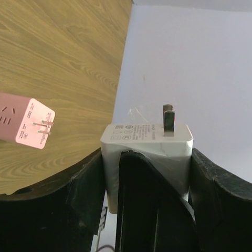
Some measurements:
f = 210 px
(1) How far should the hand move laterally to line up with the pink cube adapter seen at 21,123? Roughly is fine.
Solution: Left: 16 centimeters.
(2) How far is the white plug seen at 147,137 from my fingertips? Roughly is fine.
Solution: 3 centimeters.
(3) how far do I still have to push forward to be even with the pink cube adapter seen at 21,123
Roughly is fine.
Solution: 8 centimeters.
